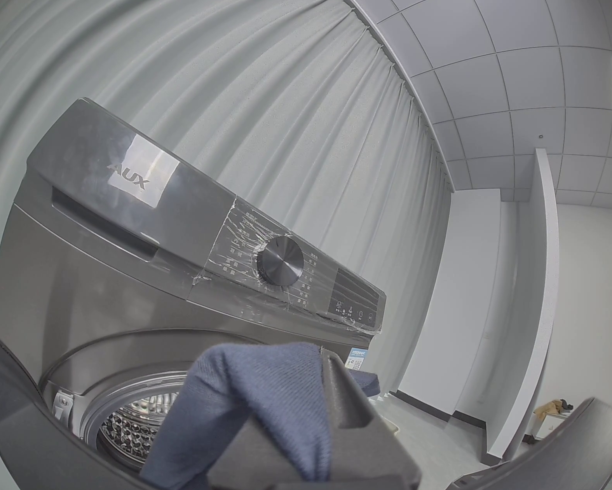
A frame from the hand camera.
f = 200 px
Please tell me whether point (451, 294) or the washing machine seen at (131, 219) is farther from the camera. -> point (451, 294)
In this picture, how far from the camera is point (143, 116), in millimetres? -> 479
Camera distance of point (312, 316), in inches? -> 11.1
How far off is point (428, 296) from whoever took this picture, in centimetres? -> 206.0
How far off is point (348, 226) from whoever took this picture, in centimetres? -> 110.7
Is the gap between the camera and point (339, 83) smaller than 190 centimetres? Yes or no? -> Yes
